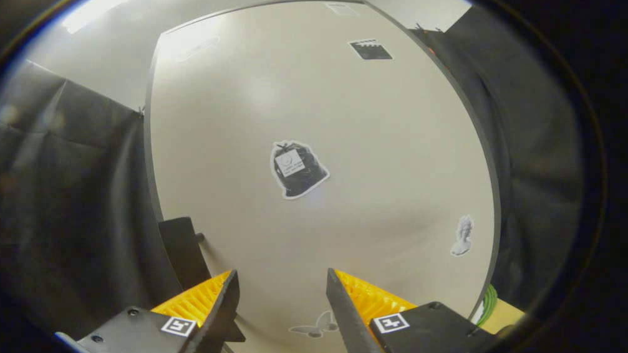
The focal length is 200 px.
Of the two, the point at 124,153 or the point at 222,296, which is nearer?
the point at 222,296

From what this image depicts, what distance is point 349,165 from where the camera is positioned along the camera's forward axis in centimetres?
15.6

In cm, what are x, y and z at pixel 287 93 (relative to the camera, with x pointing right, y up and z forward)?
(-2.1, 8.4, 16.4)

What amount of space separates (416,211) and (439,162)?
0.183 ft

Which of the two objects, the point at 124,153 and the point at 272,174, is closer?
the point at 272,174

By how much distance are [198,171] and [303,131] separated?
0.095m

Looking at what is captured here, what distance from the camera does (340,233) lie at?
0.148 m

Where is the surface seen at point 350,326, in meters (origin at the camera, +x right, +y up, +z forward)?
(0.022, -0.082, 0.072)

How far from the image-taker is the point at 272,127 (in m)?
0.159

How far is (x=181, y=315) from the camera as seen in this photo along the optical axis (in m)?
0.058

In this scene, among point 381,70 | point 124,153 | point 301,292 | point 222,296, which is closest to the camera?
point 222,296

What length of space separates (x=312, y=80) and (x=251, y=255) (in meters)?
0.179

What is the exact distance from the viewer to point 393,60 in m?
0.175

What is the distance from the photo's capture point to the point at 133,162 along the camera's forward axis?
0.508 m

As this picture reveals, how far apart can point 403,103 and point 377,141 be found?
2.16 inches

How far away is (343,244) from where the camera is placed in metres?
0.147

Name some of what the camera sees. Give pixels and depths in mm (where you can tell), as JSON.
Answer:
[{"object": "dark handle", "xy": [183, 251]}, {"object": "black bag", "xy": [297, 169], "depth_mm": 154}, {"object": "butterfly", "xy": [320, 327]}, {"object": "pale shoe cabinet door", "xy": [368, 146], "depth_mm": 159}]

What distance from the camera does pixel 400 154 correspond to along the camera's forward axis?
15.8 centimetres
